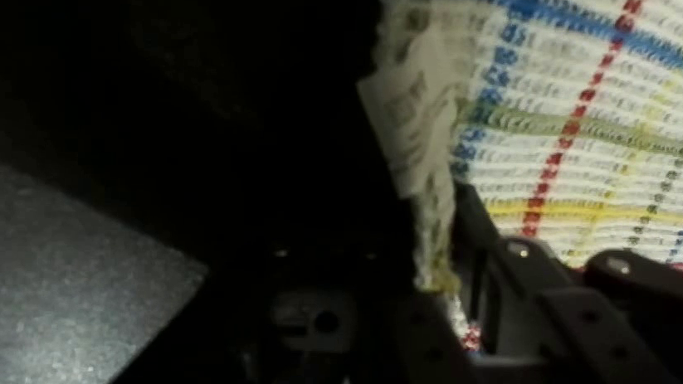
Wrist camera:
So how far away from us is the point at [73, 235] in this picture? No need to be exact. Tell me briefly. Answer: Its depth is about 5 in.
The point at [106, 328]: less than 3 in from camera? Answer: no
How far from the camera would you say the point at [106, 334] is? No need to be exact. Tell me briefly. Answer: Depth: 5 in.
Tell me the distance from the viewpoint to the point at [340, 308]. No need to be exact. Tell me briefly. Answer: The point at [340, 308] sits about 5 in away.
